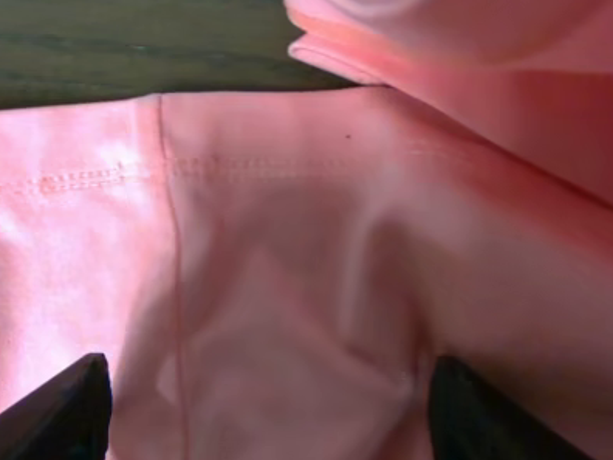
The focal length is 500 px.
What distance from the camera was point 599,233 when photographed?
103mm

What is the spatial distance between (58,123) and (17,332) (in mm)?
46

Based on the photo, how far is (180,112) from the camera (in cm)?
10.6

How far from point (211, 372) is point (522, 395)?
0.203ft

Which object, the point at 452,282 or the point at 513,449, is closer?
the point at 513,449

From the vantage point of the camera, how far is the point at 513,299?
0.333 feet

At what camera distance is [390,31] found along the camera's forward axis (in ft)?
0.31

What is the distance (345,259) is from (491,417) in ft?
0.14

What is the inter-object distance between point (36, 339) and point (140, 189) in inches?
1.56

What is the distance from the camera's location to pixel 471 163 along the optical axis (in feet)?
0.34

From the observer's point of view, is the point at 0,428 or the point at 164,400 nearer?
the point at 0,428

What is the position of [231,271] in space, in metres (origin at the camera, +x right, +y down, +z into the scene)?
(-0.016, 0.009, 0.104)

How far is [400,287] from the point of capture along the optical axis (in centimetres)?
10.4

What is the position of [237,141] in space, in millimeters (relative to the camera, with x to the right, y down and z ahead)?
(-15, -19, 106)

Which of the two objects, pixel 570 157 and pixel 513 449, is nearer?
pixel 513 449

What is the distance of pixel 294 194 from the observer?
10.7 centimetres

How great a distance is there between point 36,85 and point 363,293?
8.9 cm

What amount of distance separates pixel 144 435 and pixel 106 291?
3.1 centimetres

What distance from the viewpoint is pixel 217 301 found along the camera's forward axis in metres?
0.10

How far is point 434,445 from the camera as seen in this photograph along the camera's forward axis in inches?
3.80

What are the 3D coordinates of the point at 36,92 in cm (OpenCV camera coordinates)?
(-6.4, -3.3, 11.3)
